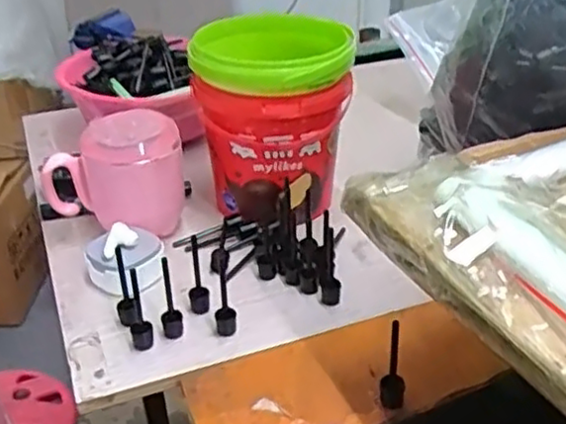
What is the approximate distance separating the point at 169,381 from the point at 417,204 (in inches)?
8.16

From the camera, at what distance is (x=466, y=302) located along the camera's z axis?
0.993ft

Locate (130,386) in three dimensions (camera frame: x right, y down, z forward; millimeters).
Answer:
(-98, 113, 444)

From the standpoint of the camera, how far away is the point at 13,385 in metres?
1.381

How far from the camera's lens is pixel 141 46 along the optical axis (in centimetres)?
71.1

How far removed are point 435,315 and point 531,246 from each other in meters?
0.189

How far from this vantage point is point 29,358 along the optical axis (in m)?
1.629

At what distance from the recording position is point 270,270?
53.4 cm

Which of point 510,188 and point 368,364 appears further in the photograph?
point 368,364

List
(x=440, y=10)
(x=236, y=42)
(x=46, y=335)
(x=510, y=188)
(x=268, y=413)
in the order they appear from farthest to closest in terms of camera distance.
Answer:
(x=46, y=335), (x=440, y=10), (x=236, y=42), (x=268, y=413), (x=510, y=188)

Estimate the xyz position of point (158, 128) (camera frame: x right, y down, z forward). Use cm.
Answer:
(-9.9, -6.7, 55.1)

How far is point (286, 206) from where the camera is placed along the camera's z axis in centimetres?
56.5

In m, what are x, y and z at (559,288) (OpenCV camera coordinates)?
(0.115, 0.032, 0.281)

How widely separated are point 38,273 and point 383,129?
107.1 cm

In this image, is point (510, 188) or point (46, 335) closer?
point (510, 188)

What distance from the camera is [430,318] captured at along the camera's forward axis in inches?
18.96

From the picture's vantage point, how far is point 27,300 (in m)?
1.668

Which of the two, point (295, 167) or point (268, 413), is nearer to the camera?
point (268, 413)

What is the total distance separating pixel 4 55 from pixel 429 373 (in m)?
1.487

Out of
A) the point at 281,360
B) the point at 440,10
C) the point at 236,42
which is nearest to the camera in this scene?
the point at 281,360

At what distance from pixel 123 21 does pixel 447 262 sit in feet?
2.231

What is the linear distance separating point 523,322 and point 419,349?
6.78 inches

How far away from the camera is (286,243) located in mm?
565
